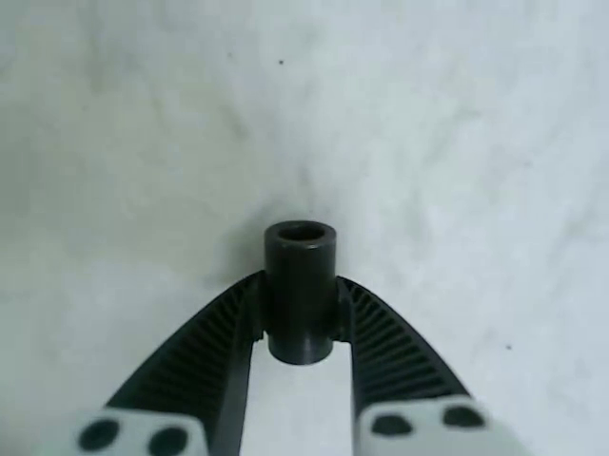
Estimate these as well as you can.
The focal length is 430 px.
Edge to edge, how wide is the short black metal sleeve, in centimetres?
1.9 cm
Guess how far the short black metal sleeve is from the lens.
(A) 7.0 cm (B) 4.2 cm (C) 11.6 cm
C
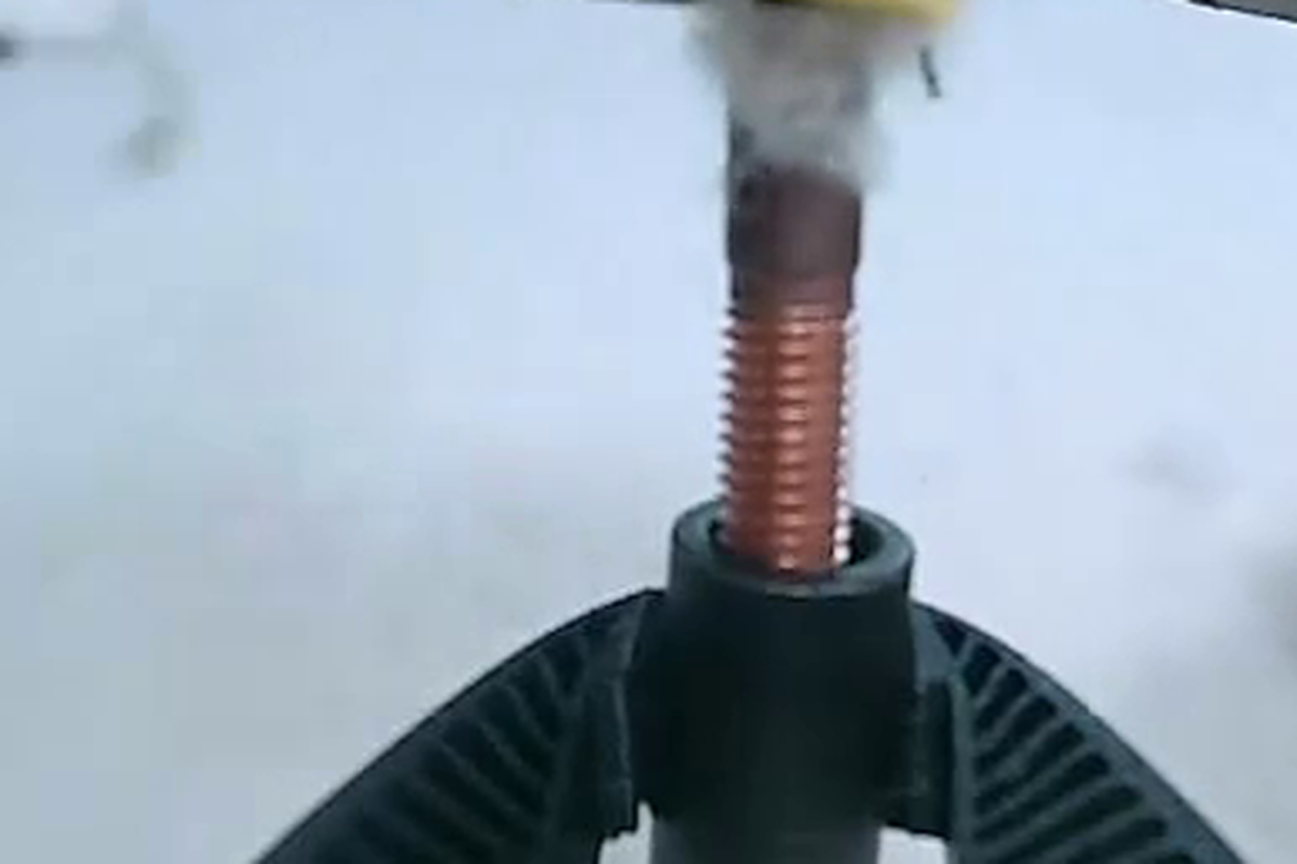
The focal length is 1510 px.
Guess how far the copper bolt near (787,216) is from the lens.
(A) 41.6 cm (B) 17.2 cm (C) 11.0 cm (D) 26.7 cm
C
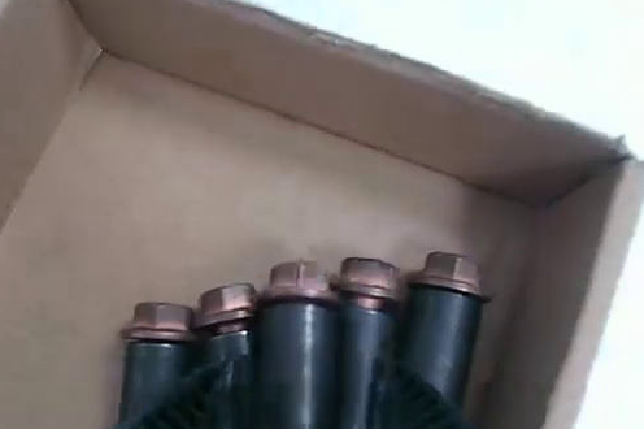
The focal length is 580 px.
Guess how far the copper bolt near (159,320) is from the lens.
(A) 15.2 cm (B) 8.8 cm (C) 3.0 cm (D) 5.1 cm
A
